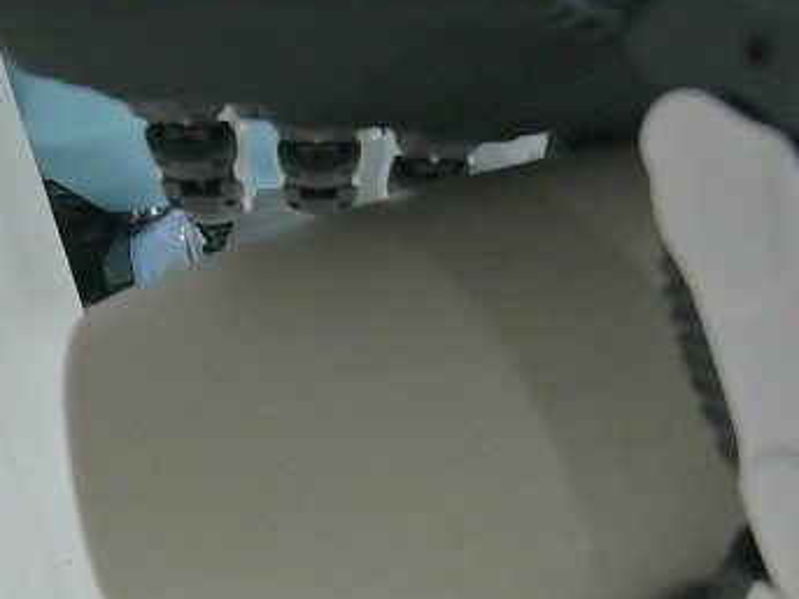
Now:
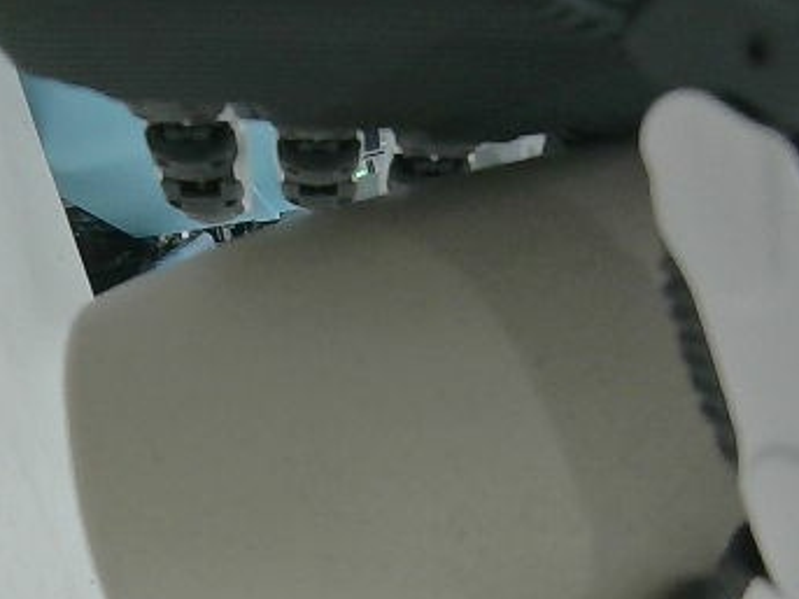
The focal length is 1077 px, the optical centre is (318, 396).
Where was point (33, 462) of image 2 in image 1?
[15, 443]
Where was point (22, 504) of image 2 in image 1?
[4, 485]
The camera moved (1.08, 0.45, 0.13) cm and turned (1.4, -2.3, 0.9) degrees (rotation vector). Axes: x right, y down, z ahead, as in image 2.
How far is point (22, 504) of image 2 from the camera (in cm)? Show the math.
In image 1: (4, 485)
Lens distortion: small
Corrected for the turn = (4, 485) rotated by (-1.4, 2.3, -0.9) degrees = (51, 515)
Disparity in x = 51 − 22 = 29 px
Pixels from centre = 51 − 318 = -267 px
Depth = (focal length × move right − pixels from centre × move ahead) ÷ disparity = (1077 × 1.08 − (-267) × 0.13) ÷ 29 = (1163.16 − (-34.71)) ÷ 29 = 1197.87 ÷ 29 = 41.3 cm
